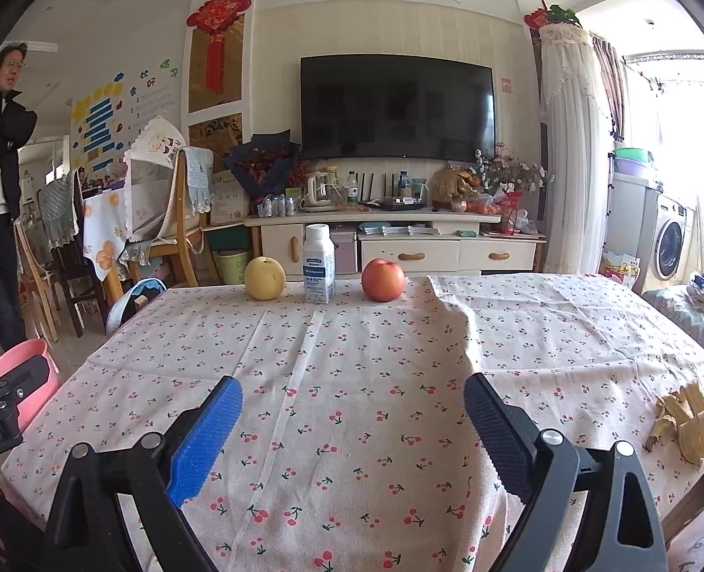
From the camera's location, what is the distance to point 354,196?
1.681 m

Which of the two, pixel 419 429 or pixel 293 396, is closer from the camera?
pixel 419 429

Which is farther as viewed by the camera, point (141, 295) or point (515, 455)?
point (141, 295)

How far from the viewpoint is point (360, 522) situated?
0.531 ft

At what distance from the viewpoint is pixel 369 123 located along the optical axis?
154.9 cm

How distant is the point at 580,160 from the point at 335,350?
1775mm

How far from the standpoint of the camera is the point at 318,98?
1.484 m

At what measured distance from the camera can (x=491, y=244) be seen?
1538 millimetres

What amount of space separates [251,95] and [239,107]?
108 mm

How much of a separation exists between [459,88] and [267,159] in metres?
1.263

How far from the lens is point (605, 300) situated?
462mm

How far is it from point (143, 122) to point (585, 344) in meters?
2.649

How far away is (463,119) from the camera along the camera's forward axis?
1.515m

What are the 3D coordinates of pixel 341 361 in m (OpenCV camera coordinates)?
(-0.013, 0.094, 0.356)

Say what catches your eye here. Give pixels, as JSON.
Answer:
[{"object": "peel", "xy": [682, 423]}]

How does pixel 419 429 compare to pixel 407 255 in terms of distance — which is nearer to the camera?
pixel 419 429

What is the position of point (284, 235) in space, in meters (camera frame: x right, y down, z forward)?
(-0.369, -0.277, 1.545)

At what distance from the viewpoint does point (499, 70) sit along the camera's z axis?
4.573 ft
